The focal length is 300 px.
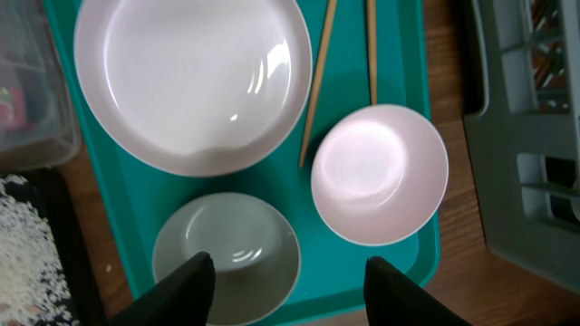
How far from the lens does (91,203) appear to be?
268 millimetres

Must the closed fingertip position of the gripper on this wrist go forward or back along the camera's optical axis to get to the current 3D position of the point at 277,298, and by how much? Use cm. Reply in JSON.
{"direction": "forward", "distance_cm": 16.7}

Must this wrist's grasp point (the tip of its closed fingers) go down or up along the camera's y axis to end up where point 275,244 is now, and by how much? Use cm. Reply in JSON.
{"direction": "down", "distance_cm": 4.2}

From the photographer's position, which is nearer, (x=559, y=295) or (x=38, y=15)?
(x=38, y=15)

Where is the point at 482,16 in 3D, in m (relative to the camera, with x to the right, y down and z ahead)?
(0.159, -0.122, 0.241)

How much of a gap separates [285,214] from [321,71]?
14.0 cm

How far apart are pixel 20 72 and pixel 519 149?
0.40m

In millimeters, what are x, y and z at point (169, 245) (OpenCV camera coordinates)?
(-104, 70, 251)

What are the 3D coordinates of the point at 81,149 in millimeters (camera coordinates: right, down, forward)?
(-186, -13, 259)

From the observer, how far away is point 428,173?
0.27 meters

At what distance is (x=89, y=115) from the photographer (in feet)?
0.80

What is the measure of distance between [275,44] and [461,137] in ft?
0.69

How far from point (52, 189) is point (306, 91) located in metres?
0.23

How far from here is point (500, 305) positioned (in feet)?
1.12

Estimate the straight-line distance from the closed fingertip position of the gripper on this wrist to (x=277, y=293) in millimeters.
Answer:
189

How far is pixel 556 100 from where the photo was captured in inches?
8.48

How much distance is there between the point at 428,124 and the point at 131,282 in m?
0.30

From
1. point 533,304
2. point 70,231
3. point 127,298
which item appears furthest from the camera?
point 533,304

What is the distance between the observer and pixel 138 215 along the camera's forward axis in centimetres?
27.3

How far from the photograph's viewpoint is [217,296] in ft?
0.90

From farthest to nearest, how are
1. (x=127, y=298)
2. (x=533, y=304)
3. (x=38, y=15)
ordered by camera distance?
(x=533, y=304) → (x=127, y=298) → (x=38, y=15)

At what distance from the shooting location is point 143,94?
0.25m

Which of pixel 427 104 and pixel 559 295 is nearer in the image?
pixel 427 104

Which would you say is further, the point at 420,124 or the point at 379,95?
the point at 379,95

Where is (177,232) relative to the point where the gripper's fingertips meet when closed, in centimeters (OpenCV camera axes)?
(-9.9, 2.6, 16.3)

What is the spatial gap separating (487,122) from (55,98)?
0.37 meters

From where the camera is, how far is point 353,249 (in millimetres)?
306
